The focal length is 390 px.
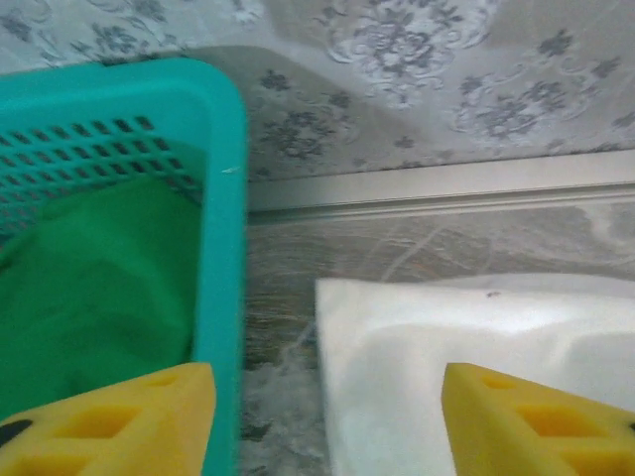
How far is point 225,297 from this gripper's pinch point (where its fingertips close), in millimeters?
45

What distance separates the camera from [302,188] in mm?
242

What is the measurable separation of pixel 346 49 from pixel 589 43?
96 millimetres

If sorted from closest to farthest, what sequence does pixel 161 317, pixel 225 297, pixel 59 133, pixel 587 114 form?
pixel 225 297, pixel 161 317, pixel 59 133, pixel 587 114

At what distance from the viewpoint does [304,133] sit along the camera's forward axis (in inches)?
8.27

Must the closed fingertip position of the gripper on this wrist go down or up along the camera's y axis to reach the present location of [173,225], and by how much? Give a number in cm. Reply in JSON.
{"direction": "up", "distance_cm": 4.1}

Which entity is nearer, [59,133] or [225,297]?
[225,297]

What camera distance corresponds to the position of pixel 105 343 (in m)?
0.149

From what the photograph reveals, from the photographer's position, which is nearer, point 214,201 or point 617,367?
point 214,201

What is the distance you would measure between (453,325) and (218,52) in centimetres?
17.1

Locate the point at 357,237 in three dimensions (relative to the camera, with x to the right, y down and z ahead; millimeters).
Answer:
(21, -1, 228)

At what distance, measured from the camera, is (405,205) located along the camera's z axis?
23.0 centimetres

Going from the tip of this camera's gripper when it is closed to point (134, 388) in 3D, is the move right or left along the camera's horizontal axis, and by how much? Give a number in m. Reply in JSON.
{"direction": "left", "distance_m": 0.039}

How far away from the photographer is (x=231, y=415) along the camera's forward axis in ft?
0.364

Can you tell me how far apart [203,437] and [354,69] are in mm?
146

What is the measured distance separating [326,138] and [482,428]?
6.76 inches

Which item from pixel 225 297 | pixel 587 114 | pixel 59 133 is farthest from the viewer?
pixel 587 114

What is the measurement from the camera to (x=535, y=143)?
0.731ft

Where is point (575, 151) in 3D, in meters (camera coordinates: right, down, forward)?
(0.152, -0.053, 0.232)

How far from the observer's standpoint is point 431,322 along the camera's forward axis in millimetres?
208

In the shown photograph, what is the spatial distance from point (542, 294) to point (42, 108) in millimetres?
248

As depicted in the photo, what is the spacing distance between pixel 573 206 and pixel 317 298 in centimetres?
15.1

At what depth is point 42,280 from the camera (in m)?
0.164

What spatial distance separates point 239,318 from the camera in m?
0.121

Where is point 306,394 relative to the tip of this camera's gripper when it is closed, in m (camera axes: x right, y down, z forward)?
(-0.010, 0.049, 0.116)

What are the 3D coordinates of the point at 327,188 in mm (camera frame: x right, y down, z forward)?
(3, -30, 239)
